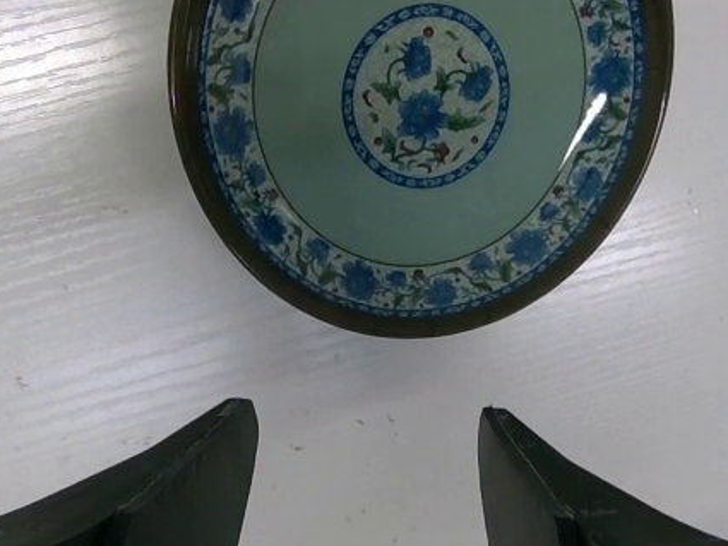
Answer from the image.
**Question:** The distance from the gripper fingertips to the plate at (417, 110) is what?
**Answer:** 4.1 inches

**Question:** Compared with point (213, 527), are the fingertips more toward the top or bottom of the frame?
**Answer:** top

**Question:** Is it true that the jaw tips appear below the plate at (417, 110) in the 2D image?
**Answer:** yes

